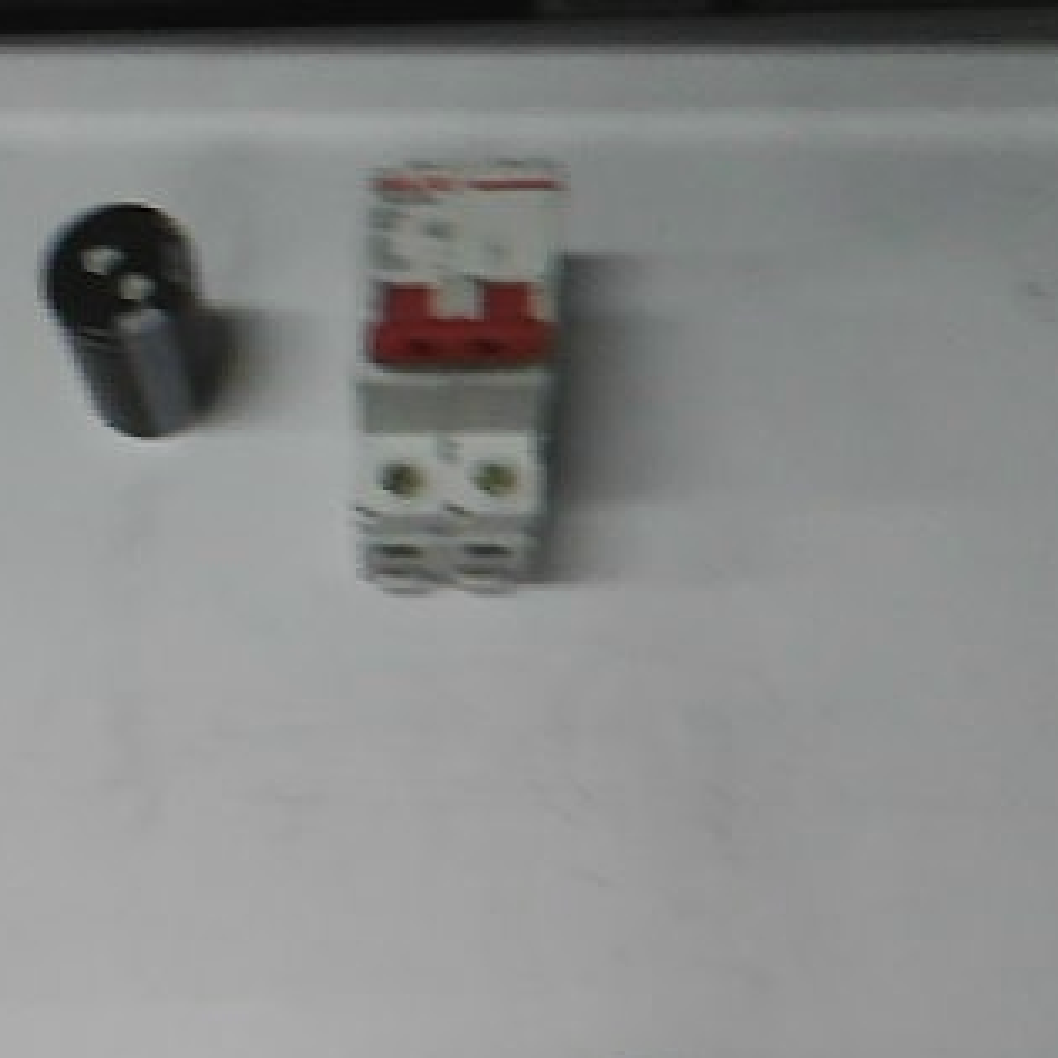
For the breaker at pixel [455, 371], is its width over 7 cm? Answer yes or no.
no
